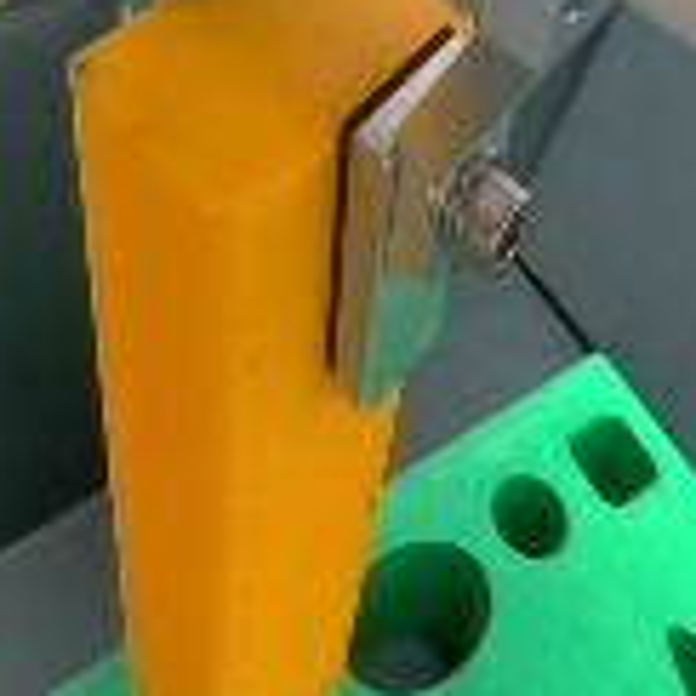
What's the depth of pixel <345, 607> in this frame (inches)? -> 7.9
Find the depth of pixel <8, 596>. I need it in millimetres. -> 327
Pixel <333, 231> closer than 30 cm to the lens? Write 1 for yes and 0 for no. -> 1
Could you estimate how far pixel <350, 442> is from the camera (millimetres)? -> 160
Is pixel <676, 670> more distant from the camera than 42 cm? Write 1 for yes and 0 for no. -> 0
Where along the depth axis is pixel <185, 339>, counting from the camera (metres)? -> 0.124
